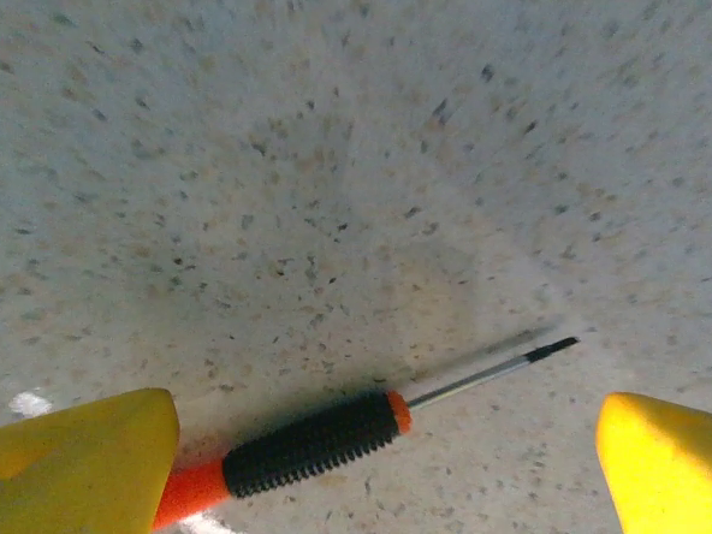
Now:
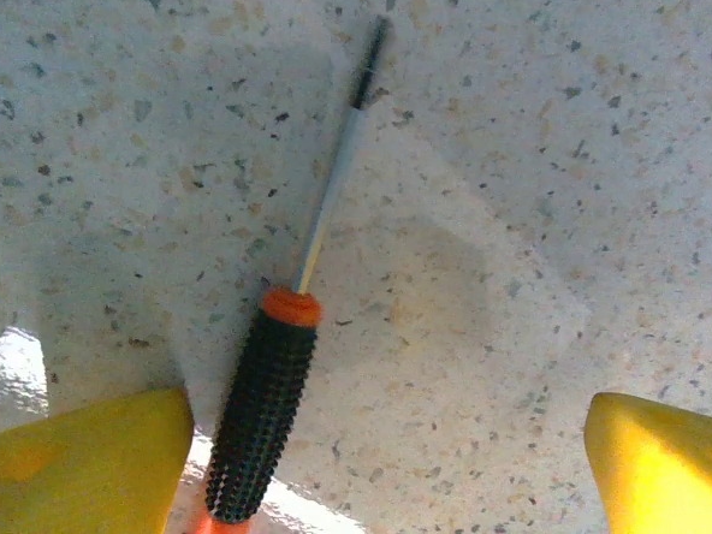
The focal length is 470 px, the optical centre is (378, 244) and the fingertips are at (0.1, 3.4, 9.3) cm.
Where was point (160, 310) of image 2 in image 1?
[245, 364]
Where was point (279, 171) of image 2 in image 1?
[338, 265]
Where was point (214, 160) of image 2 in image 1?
[293, 256]
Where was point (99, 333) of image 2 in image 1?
[198, 380]
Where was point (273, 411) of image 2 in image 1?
[313, 451]
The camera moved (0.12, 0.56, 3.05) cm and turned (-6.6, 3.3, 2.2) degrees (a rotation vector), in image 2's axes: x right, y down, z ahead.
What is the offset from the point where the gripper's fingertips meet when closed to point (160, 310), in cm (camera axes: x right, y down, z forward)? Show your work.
Match in image 1: (245, 364)
Lens distortion: small
Without the rotation = (245, 364) rotated by (6.6, -3.3, -2.2) degrees = (222, 315)
Shift in x = 222 - 160 = 62 px
Pixels from centre = 222 - 378 = -156 px
Depth = (focal length * move right - pixels from centre * move ahead) / shift = (470 * 0.12 - (-156) * 3.05) / 62 = (56.4 - (-475.8)) / 62 = 532.2 / 62 = 8.6 cm
Right of the camera = (x - centre x) * depth / focal length = (160 - 378) * 8.6 / 470 = -4.0 cm
Down from the camera = (y - centre y) * depth / focal length = (310 - 244) * 8.6 / 470 = 1.2 cm
Offset = (right, down, depth) - fingertips = (-4.0, 1.2, 8.6) - (0.1, 3.4, 9.3) = (-4.1, -2.2, -0.7) cm
Would closing now pinch that exact spot? no
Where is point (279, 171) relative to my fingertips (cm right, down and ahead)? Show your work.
Match in image 1: (338, 265)
Lens distortion: small
Without the rotation = (338, 265) rotated by (6.6, -3.3, -2.2) degrees = (310, 213)
Shift in y = 213 - 171 = 42 px
Pixels from centre = 213 - 244 = -31 px
Depth = (focal length * move down - pixels from centre * move ahead) / shift = (470 * 0.56 - (-31) * 3.05) / 42 = (263.2 - (-94.55)) / 42 = 357.75 / 42 = 8.5 cm
Right of the camera = (x - centre x) * depth / focal length = (279 - 378) * 8.5 / 470 = -1.8 cm
Down from the camera = (y - centre y) * depth / focal length = (171 - 244) * 8.5 / 470 = -1.3 cm
Offset = (right, down, depth) - fingertips = (-1.8, -1.3, 8.5) - (0.1, 3.4, 9.3) = (-1.9, -4.7, -0.8) cm
Would closing now pinch that exact spot? no
